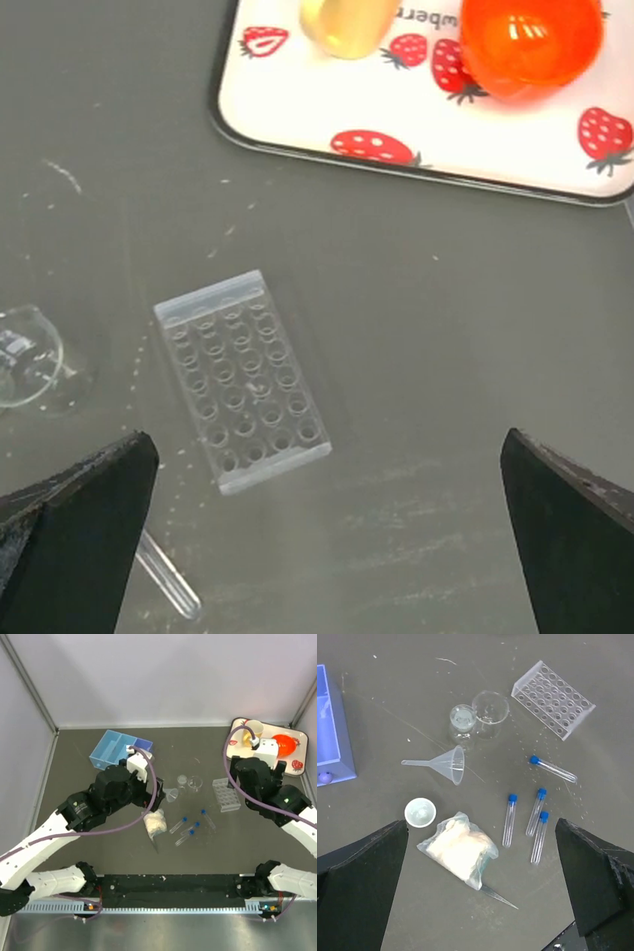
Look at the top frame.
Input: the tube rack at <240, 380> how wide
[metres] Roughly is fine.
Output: 0.08 m
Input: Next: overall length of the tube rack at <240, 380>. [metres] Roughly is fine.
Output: 0.14 m
